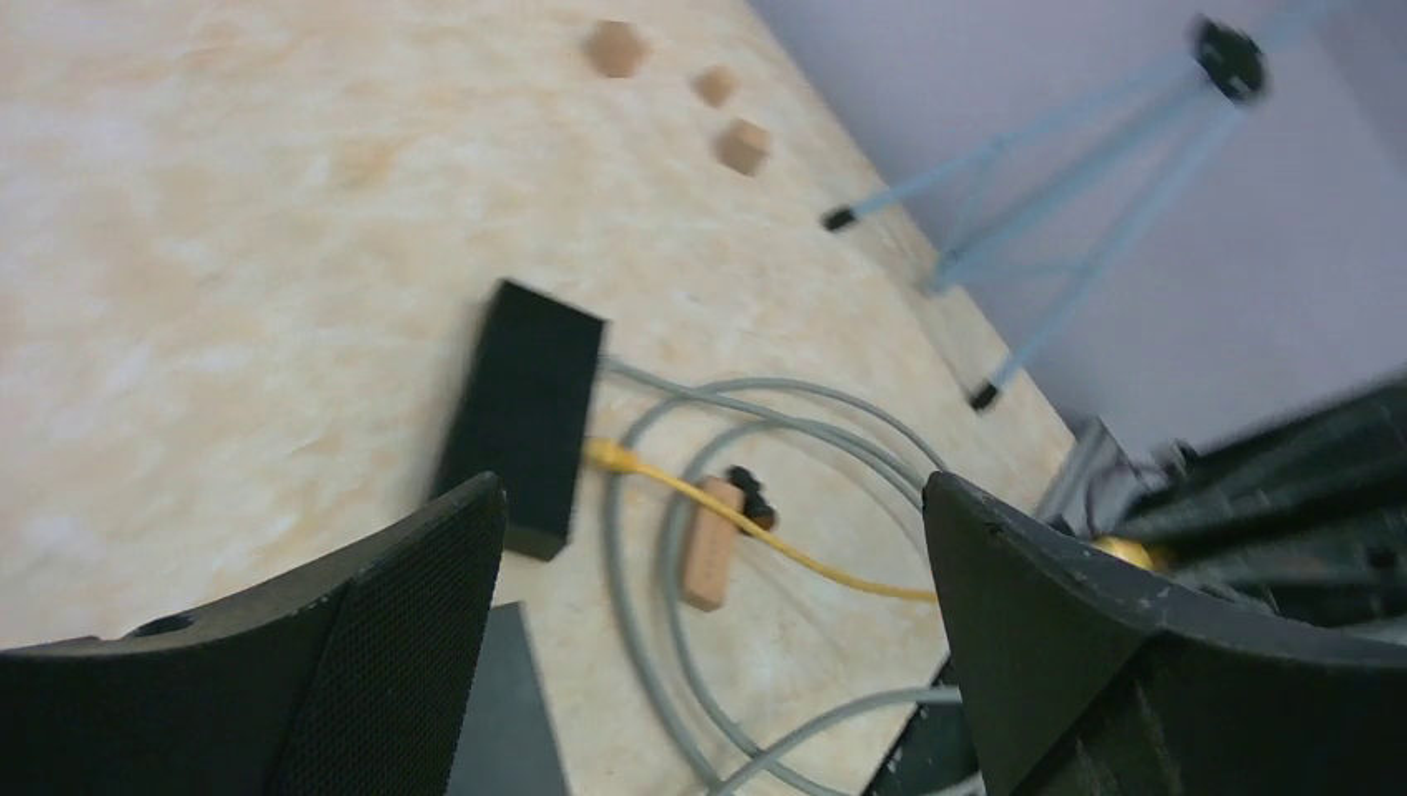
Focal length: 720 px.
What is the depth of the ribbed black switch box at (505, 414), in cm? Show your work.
Real size ≈ 6.3 cm
Endpoints: (461, 401), (583, 437)
Size in pixels = √((583 - 461)² + (437 - 401)²) = 127 px
Distance = focal length · real size / size in pixels = 720 · 6.3 / 127 = 35.7 cm
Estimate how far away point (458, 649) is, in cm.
12.1
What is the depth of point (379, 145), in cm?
41.7
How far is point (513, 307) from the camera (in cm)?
38.4
